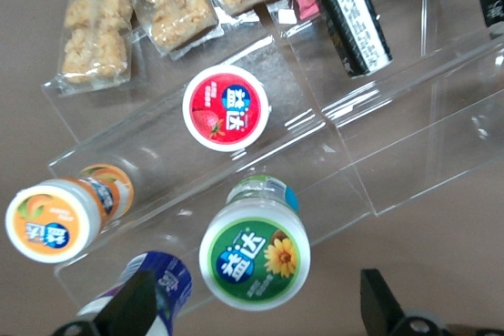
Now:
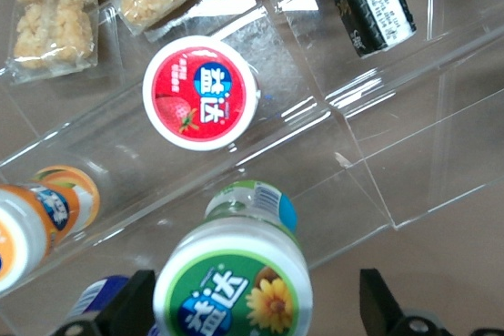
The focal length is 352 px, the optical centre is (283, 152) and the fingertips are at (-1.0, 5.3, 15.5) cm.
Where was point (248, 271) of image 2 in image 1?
[266, 232]
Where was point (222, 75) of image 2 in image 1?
[243, 94]
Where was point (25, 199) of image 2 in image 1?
[85, 188]
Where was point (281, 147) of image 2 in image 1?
[286, 150]
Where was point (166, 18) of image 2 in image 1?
[188, 41]
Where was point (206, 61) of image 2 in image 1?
[231, 84]
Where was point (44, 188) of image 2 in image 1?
[94, 181]
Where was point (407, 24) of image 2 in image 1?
[385, 55]
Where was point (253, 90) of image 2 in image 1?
[266, 105]
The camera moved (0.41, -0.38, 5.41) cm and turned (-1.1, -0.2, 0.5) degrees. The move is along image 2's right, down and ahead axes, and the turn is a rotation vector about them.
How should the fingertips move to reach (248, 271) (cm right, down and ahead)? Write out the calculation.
In image 1: (266, 232)
Lens distortion: small
Without the rotation = (266, 232) rotated by (1.1, 0.2, -0.5) degrees = (268, 225)
Parallax in y = 225 - 271 = -46 px
Pixels from centre = 225 - 152 = 73 px
Depth = (focal length · move down - pixels from centre · move ahead) / parallax = (352 · (-0.38) - 73 · 5.41) / (-46) = (-133.76 - 394.93) / (-46) = -528.69 / (-46) = 11.5 cm
Right of the camera = (x - centre x) · depth / focal length = (248 - 283) · 11.5 / 352 = -1.1 cm
Down from the camera = (y - centre y) · depth / focal length = (271 - 152) · 11.5 / 352 = 3.9 cm
Offset = (right, down, depth) - fingertips = (-1.1, 3.9, 11.5) - (-1.0, 5.3, 15.5) = (-0.1, -1.4, -4.0) cm
If I closed now, would that point be between the fingertips? no
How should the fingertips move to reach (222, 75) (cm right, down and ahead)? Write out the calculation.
In image 1: (243, 94)
Lens distortion: small
Without the rotation = (243, 94) rotated by (1.1, 0.2, -0.5) degrees = (244, 87)
Parallax in x = 244 - 222 = 22 px
Pixels from centre = 244 - 283 = -39 px
Depth = (focal length · move right - pixels from centre · move ahead) / parallax = (352 · 0.41 - (-39) · 5.41) / 22 = (144.32 - (-210.99)) / 22 = 355.31 / 22 = 16.2 cm
Right of the camera = (x - centre x) · depth / focal length = (222 - 283) · 16.2 / 352 = -2.8 cm
Down from the camera = (y - centre y) · depth / focal length = (75 - 152) · 16.2 / 352 = -3.5 cm
Offset = (right, down, depth) - fingertips = (-2.8, -3.5, 16.2) - (-1.0, 5.3, 15.5) = (-1.8, -8.8, 0.7) cm
If I closed now, would that point be between the fingertips? no
